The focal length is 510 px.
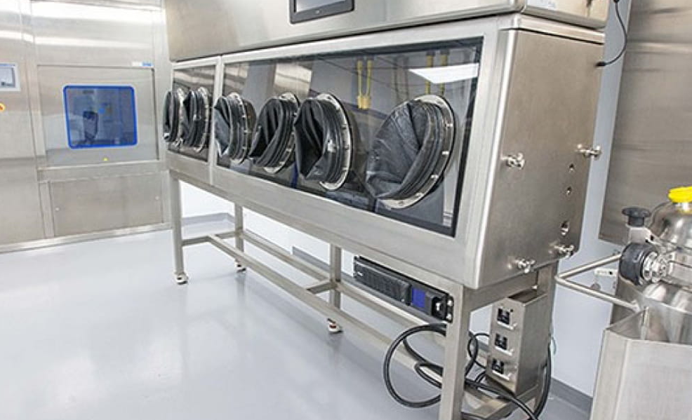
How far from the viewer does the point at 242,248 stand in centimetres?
403

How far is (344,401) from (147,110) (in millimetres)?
3888

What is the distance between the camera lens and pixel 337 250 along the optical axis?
10.3 ft

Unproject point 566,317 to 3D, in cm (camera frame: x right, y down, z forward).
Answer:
(102, 50, 234)

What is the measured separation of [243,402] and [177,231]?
1758 millimetres

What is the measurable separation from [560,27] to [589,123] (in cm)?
35

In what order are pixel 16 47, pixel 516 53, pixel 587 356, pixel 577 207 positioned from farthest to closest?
pixel 16 47 → pixel 587 356 → pixel 577 207 → pixel 516 53

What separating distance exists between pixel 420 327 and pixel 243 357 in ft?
3.93

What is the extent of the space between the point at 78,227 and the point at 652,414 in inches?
202

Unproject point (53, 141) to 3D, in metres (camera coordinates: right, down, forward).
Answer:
(-2.67, -0.62, 4.78)

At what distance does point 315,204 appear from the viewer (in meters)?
2.10

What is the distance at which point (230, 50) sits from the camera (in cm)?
274

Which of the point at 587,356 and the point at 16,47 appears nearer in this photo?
the point at 587,356

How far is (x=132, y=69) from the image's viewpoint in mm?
5048

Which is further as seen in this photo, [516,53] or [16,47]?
[16,47]

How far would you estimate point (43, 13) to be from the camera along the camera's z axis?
458 centimetres

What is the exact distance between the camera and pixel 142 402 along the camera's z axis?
7.89 ft

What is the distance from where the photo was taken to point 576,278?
2.26m

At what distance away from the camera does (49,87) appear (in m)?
4.69

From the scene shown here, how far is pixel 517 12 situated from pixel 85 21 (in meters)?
4.56

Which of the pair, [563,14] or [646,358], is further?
[563,14]

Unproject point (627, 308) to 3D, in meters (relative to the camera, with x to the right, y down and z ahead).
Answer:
(0.65, 0.23, 1.16)

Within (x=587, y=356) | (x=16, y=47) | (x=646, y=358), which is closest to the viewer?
(x=646, y=358)
